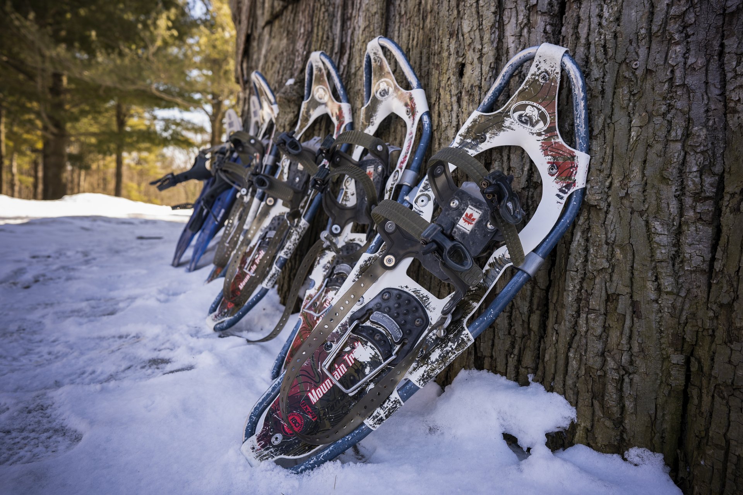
### Quick one: depth of point 399,377, in inches? Write numbers in words.
Twenty-two inches.

### Depth of the olive green binding strap near 477,178 from the viewer, in inches? Write numbers in words.
Twenty-one inches.

### Point 375,104 — depth, in inches? Write numbers in words.
Thirty-one inches.

### Estimate the camera's range to the snowshoe near 452,248. (in inches) Write numbers in words.
Twenty-one inches.

